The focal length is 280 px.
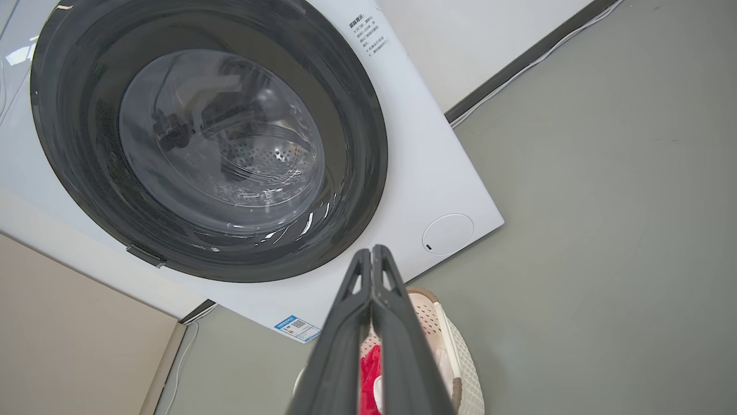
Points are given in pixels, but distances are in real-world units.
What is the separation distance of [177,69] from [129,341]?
1.515 metres

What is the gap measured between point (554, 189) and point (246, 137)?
0.630m

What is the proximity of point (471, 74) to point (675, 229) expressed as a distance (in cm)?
80.9

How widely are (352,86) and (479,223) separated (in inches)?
15.96

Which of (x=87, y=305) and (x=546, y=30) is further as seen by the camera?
(x=87, y=305)

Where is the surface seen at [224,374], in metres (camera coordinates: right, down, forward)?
(-0.541, 0.541, 1.045)

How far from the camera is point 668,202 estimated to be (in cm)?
45.0

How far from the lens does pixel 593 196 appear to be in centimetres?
54.2

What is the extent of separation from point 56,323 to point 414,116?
1.699 meters

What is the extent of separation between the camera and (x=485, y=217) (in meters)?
0.631

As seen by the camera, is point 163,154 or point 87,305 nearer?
point 163,154

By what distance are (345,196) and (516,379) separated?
0.415 metres

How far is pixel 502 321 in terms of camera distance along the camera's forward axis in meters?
0.514

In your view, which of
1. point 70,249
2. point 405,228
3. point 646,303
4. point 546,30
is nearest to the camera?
point 646,303

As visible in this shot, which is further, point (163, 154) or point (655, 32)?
point (655, 32)

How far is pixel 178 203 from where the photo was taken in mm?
513

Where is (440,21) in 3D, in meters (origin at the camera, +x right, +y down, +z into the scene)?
(0.229, -0.664, 0.887)

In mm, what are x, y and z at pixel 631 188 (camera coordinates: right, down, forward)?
(483, -77, 504)

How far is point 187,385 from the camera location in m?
1.177

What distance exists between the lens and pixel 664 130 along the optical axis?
1.722ft

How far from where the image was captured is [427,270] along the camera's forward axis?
710 mm

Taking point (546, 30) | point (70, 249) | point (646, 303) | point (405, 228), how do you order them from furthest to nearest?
point (70, 249)
point (546, 30)
point (405, 228)
point (646, 303)

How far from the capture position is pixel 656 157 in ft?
1.664
